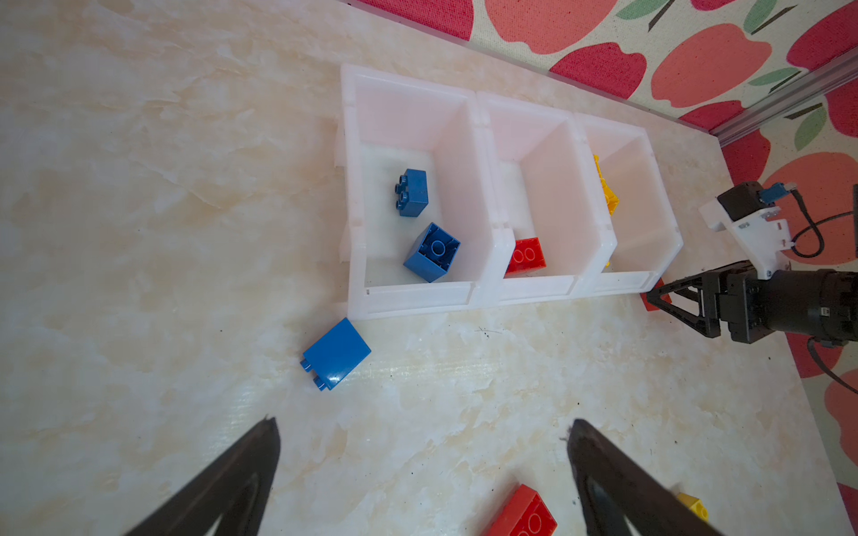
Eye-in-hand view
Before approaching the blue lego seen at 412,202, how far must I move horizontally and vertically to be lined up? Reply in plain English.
Move the gripper 0.2 in to the left and 0.4 in up.
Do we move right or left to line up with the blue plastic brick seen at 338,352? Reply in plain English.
Left, that's it.
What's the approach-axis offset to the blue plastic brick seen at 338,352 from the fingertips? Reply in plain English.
About 4.3 in along the axis.
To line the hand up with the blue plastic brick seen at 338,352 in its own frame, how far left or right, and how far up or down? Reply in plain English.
Aligning the claw with the blue plastic brick seen at 338,352 in the tool frame takes 2.4 in to the left and 2.6 in down.
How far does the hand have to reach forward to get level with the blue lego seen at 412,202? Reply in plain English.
8.2 in ahead.
